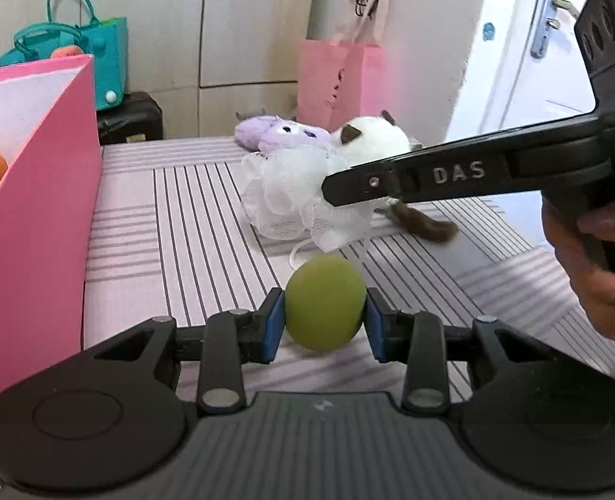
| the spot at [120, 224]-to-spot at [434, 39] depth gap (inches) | 12.5 |
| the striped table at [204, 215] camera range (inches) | 10.5 |
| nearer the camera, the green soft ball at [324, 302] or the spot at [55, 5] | green soft ball at [324, 302] |
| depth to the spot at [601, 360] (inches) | 7.7 |
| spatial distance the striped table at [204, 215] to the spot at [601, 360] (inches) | 13.5 |
